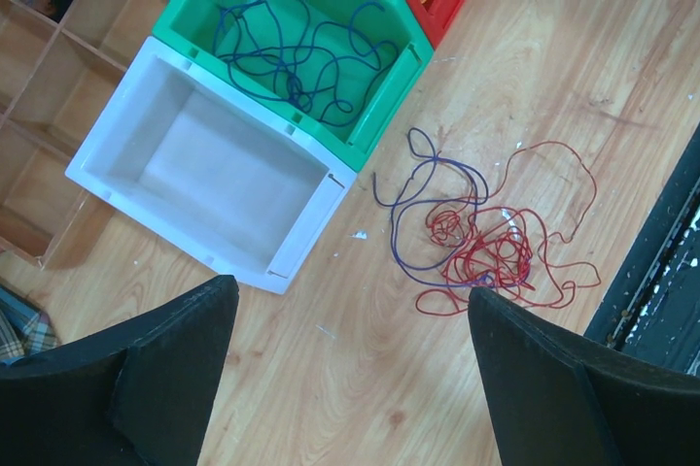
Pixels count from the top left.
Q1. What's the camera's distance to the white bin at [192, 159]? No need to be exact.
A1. From the viewpoint of this photo, the white bin at [192, 159] is 38 cm away.

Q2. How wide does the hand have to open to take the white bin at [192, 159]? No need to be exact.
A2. The white bin at [192, 159] is roughly 12 cm across.

